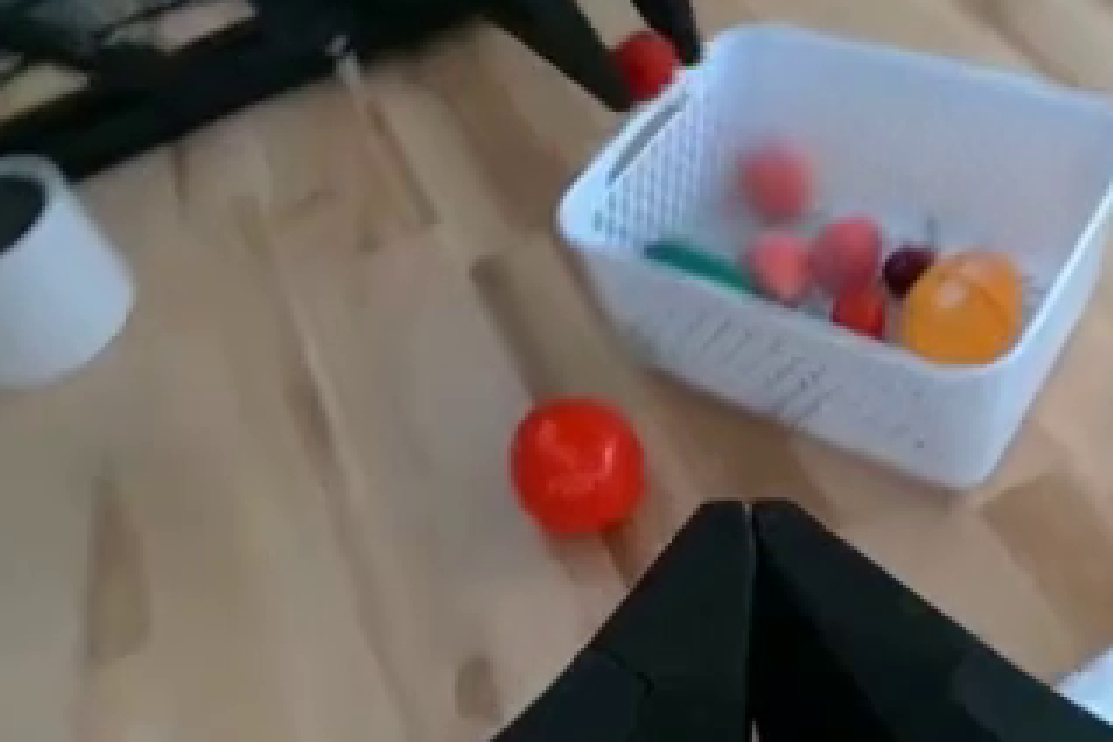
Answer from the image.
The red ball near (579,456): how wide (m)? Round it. around 0.05m
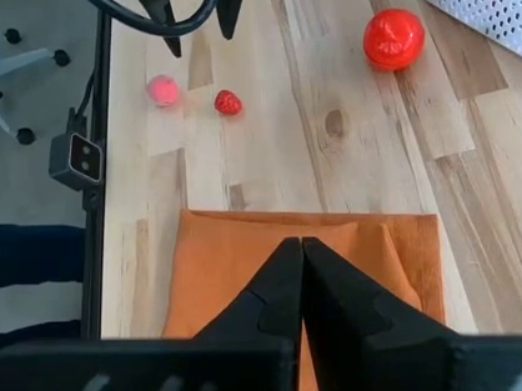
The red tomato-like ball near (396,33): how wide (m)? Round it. around 0.05m
